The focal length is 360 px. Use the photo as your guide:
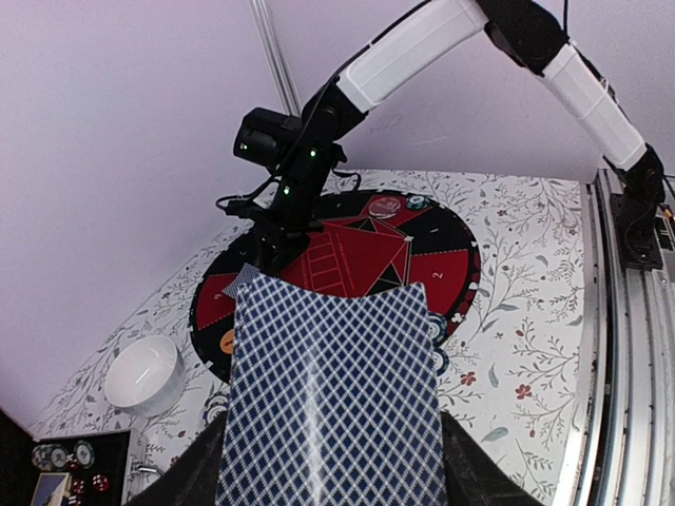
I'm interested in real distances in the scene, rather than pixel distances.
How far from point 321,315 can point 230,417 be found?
4.3 centimetres

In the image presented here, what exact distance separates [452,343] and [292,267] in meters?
0.299

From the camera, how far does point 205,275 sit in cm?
64.7

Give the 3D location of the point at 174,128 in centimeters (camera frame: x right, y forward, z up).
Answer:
(-31.7, 64.0, 23.8)

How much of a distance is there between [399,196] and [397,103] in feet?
0.779

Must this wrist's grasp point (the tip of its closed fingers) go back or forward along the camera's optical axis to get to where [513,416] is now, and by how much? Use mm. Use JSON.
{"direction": "forward", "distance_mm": 206}

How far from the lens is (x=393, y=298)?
11.3cm

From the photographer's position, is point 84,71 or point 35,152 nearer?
point 35,152

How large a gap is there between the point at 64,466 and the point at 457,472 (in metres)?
0.534

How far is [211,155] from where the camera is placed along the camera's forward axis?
729mm

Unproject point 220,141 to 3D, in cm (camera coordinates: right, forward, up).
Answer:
(-25.0, 74.3, 23.4)

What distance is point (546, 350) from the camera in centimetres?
34.5

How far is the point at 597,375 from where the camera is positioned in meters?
0.307

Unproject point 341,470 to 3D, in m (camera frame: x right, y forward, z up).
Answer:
(0.002, 0.075, -0.053)

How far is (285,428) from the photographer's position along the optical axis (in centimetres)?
8.2

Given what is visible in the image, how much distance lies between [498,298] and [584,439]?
0.211 m

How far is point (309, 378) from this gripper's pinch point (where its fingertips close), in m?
0.018

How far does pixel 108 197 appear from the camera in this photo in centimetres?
54.5

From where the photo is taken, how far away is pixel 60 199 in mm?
471

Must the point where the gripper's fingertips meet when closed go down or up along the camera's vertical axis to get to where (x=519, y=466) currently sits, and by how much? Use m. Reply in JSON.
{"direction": "down", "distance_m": 0.148}

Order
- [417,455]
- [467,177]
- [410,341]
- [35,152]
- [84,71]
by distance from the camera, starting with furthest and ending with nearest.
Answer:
[467,177], [84,71], [35,152], [410,341], [417,455]

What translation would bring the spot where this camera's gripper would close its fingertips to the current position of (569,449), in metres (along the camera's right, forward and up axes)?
(0.225, 0.163, -0.142)

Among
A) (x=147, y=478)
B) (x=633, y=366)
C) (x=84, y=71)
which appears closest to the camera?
(x=633, y=366)

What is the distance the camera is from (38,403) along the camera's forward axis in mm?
440

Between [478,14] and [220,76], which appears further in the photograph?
[220,76]

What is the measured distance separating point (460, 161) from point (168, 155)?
2.061 ft
